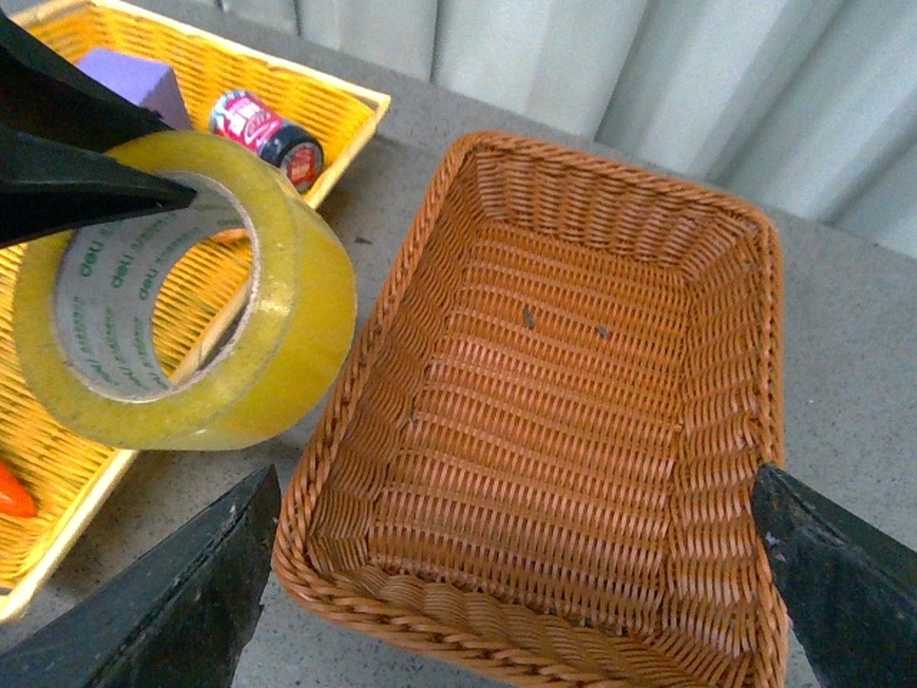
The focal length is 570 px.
distance, fingertips to the tape at (88,287): 18.1 cm.
distance, fingertips to the dark brown woven wicker basket at (517,505): 23.3 cm.
